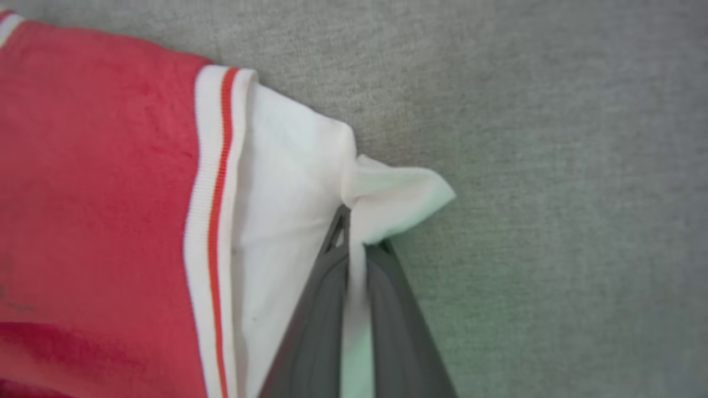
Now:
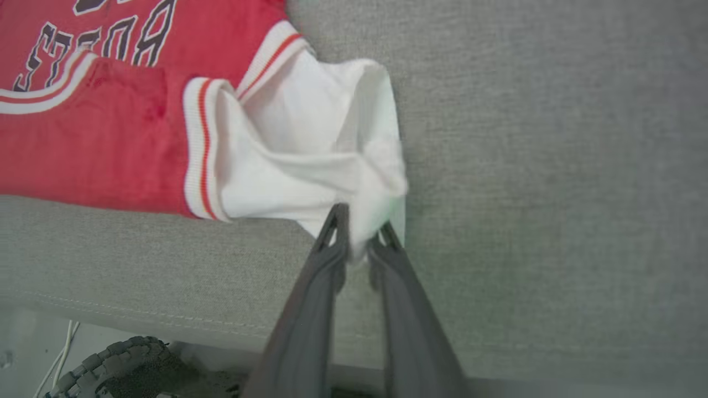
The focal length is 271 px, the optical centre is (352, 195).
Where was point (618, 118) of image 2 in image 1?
out of view
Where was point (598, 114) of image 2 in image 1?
out of view
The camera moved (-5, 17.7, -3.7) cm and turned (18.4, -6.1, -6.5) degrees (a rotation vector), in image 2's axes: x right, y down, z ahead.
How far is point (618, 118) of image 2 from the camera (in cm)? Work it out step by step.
In image 1: out of view, so can't triangulate
Depth by eye ≈ 10.0 cm
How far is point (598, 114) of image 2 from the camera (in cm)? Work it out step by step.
In image 1: out of view, so can't triangulate
Depth by eye ≈ 10.2 cm
